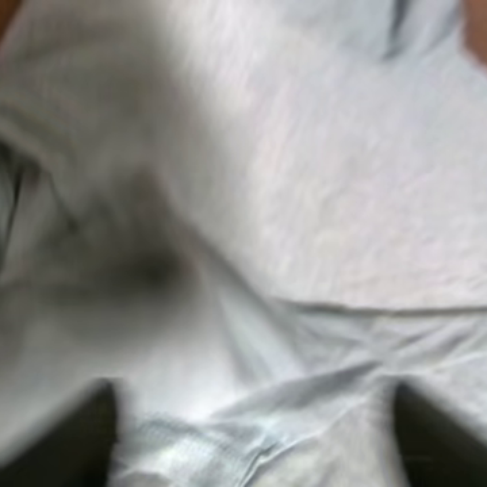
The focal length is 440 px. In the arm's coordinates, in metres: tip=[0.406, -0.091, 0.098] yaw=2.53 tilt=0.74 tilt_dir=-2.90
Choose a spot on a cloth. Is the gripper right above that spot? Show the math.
Cloth: pixel (196, 148)
Going straight down, the gripper lands at: (136, 344)
Error right in the picture ~ 0.026 m
Error up in the picture ~ 0.083 m
Picture right, in the arm's axes = (cos(yaw), sin(yaw)) = (cos(2.53), sin(2.53)) = (-0.819, 0.574)
Picture up, in the arm's axes = (-sin(yaw), cos(yaw)) = (-0.574, -0.819)
Move = error right * picture right + error up * picture up = 0.026 * (-0.819, 0.574) + 0.083 * (-0.574, -0.819) = (-0.069, -0.053) m
Target = tip + move = (0.406, -0.091) + (-0.069, -0.053) = (0.337, -0.144) m
Length of the move = sqrt((-0.069)**2 + (-0.053)**2) = 0.087 m
Lined up (within 0.02 m)? 0.087 >= 0.02, so no
